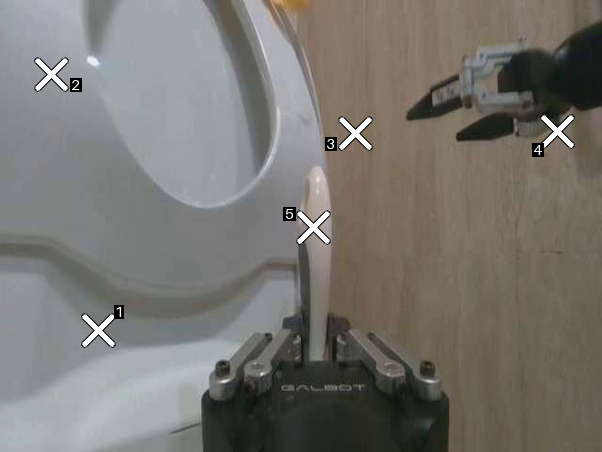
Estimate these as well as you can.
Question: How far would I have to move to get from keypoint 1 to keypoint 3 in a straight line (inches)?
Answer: 25.3 inches.

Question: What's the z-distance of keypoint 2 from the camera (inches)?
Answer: 8.7 inches.

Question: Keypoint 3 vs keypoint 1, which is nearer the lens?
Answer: Keypoint 1.

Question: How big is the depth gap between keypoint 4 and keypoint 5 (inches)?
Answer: 12.8 inches.

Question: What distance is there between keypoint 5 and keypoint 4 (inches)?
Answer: 20.9 inches.

